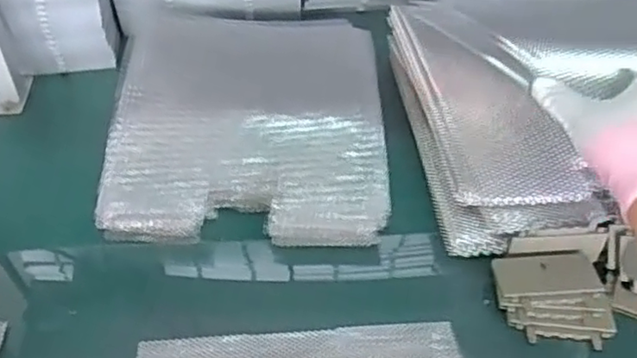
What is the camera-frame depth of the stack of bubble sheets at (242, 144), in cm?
70.7
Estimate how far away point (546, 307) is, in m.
0.552
